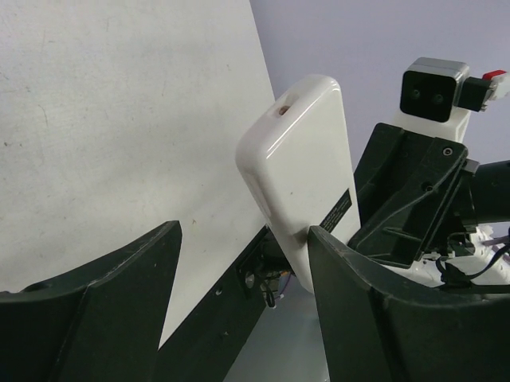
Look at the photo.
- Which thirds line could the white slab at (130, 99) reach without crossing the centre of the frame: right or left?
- Left.
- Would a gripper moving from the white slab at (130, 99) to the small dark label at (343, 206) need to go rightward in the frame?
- Yes.
